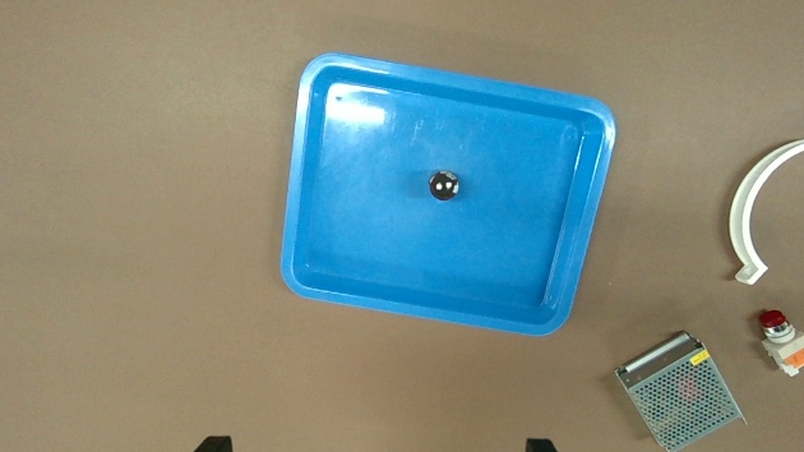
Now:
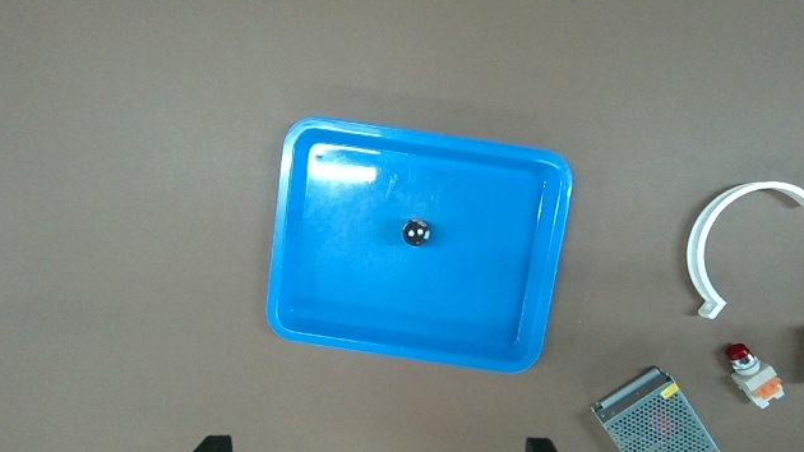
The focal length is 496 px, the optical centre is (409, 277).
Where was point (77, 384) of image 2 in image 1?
[82, 338]
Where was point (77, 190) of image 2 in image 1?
[71, 130]
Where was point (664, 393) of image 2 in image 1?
[693, 360]
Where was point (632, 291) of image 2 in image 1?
[668, 253]
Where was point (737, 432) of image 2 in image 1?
[762, 398]
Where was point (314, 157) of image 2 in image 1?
[333, 99]
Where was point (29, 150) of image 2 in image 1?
[15, 82]
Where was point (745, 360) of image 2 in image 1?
[780, 328]
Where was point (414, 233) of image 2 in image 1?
[442, 186]
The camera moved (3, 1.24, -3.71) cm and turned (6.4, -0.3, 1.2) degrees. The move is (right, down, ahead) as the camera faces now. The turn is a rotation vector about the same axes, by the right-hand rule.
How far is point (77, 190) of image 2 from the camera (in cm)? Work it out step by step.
Same point in image 1: (71, 130)
Lens distortion: small
With the camera's turn undone = (71, 130) rotated by (-6.4, 0.3, -1.2) degrees = (81, 196)
Shift in y = 196 - 190 = 6 px, too small to triangulate
Depth by eye ≈ 60.2 cm
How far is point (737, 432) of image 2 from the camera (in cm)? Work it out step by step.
Same point in image 1: (762, 398)
Lens distortion: small
With the camera's turn undone = (762, 398) rotated by (-6.4, 0.3, -1.2) degrees = (781, 451)
Shift in x = 781 - 737 = 44 px
Pixels from centre = 781 - 409 = 372 px
Depth = (focal length · move right - pixels from centre · move ahead) / shift = (496 · 3 - 372 · (-3.71)) / 44 = (1488 - (-1380.12)) / 44 = 2868.12 / 44 = 65.2 cm
